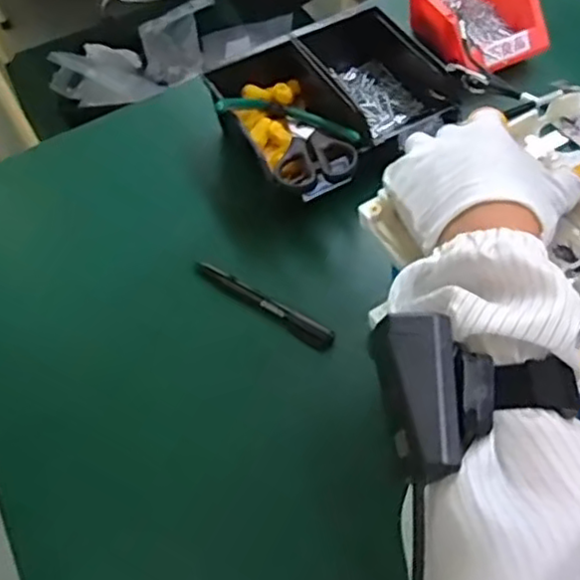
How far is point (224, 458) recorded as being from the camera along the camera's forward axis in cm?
60.4

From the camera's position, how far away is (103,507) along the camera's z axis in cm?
57.0

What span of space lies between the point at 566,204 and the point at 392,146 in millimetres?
269

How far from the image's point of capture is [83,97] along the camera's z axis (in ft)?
5.945

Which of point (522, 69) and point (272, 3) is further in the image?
point (272, 3)

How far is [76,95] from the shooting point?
180.8 centimetres

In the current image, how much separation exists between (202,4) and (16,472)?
4.881ft

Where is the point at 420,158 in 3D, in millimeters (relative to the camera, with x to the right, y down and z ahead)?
(85, -86, 434)

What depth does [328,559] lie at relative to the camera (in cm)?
58.3

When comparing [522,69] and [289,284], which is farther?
[522,69]

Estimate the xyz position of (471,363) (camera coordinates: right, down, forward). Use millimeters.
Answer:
(82, 32, 309)

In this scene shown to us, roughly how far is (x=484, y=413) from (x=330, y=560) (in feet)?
1.071

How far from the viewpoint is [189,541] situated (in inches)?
22.54

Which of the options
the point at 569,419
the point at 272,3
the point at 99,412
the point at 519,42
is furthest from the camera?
the point at 272,3

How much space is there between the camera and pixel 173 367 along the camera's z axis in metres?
0.623

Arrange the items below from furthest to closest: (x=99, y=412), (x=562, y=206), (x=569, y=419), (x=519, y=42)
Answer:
1. (x=519, y=42)
2. (x=99, y=412)
3. (x=562, y=206)
4. (x=569, y=419)

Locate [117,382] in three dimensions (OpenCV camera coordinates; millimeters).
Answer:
(-146, 76, 622)

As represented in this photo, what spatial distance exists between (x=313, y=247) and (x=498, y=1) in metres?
0.403

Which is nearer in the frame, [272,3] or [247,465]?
[247,465]

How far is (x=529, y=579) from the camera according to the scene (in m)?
0.265

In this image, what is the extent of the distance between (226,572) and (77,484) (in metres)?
0.134

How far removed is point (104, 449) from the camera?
59.3 cm

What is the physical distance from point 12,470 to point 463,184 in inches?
16.12
